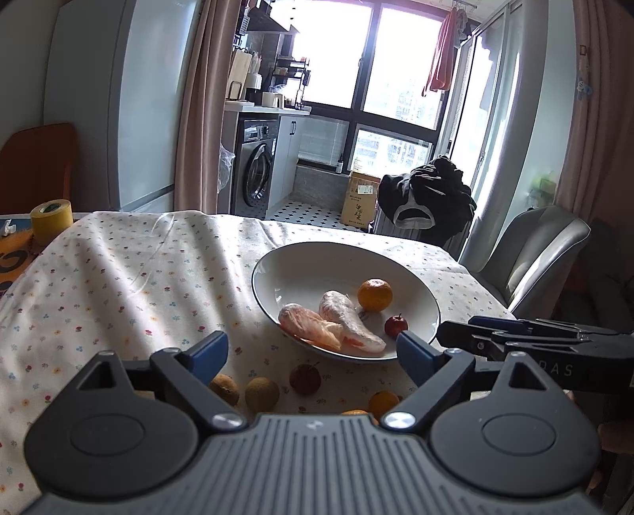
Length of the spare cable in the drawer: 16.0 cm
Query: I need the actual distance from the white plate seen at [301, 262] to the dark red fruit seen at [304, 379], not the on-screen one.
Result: 0.172 metres
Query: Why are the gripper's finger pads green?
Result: They aren't green; the gripper's finger pads are blue.
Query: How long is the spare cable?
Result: The spare cable is 16.0 cm long.
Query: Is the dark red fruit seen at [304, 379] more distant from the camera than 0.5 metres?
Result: nope
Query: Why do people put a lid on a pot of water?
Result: A lid traps heat, so the water boils faster.
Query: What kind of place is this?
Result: A home dining area
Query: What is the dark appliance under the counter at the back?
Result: It is a front-loading washing machine.
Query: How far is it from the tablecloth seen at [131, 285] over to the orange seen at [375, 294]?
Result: 0.281 metres
